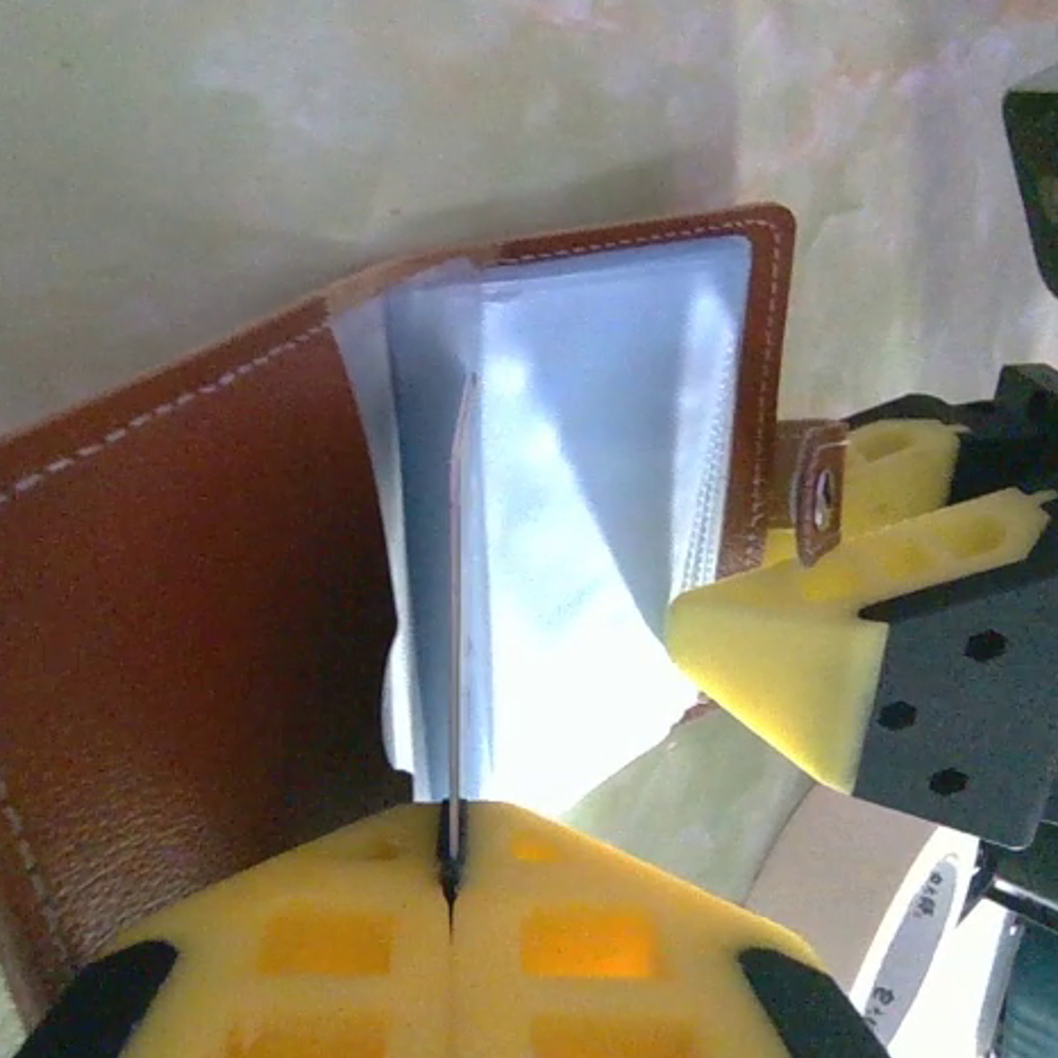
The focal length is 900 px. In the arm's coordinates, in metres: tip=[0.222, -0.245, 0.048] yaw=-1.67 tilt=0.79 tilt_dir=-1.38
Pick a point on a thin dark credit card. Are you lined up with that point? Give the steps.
Thin dark credit card: pixel (457, 611)
Spot straight below the gripper: (335, 721)
Offset right in the picture ≈ 0.017 m
Offset up in the picture ≈ 0.011 m
Picture right, in the arm's axes = (cos(yaw), sin(yaw)) = (cos(-1.67), sin(-1.67)) = (-0.099, -0.995)
Picture up, in the arm's axes = (-sin(yaw), cos(yaw)) = (0.995, -0.099)
Move = offset right * picture right + offset up * picture up = 0.017 * (-0.099, -0.995) + 0.011 * (0.995, -0.099) = (0.009, -0.018) m
New position = tip + move = (0.222, -0.245) + (0.009, -0.018) = (0.231, -0.263) m
Distance to move = sqrt(0.009^2 + (-0.018)^2) = 0.02012 m
Lined up (within 0.02 m)? 0.02012 >= 0.02, so no
